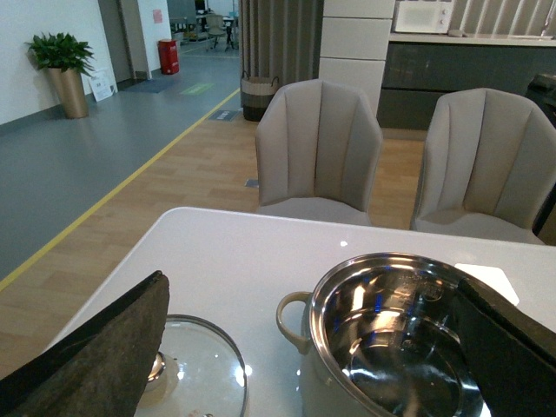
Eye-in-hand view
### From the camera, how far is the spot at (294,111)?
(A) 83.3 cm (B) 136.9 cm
B

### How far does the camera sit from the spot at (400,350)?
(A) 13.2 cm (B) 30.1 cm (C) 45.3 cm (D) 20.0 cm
C

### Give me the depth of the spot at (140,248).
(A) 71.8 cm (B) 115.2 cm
A

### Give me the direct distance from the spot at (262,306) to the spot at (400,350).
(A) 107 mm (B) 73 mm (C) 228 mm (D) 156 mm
C

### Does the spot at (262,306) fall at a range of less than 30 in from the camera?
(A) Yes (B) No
A

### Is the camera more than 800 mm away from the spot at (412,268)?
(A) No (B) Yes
A

